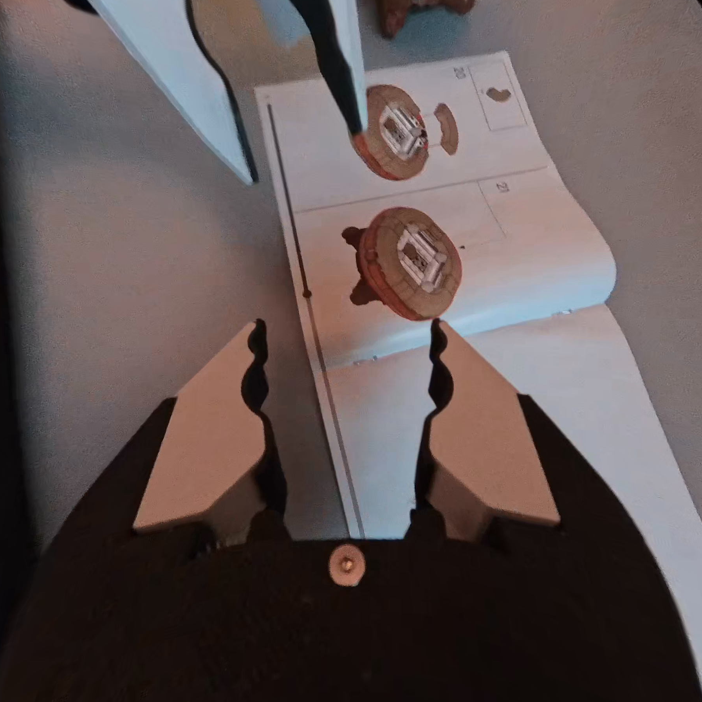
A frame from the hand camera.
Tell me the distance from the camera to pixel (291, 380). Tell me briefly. From the lens, pixel (291, 380) is about 170 mm away.
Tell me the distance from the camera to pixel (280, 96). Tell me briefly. In camera coordinates, pixel (280, 96) has a depth of 204 mm.
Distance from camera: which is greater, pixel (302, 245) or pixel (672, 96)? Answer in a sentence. Comparing pixel (302, 245) with pixel (672, 96), the object at greater depth is pixel (672, 96).
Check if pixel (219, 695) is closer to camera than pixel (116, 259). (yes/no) yes
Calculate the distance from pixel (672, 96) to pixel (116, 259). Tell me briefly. The estimated distance from pixel (116, 259) to pixel (672, 96) is 381 mm.
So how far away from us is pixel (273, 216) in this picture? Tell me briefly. Judging by eye, pixel (273, 216) is 188 mm from the camera.
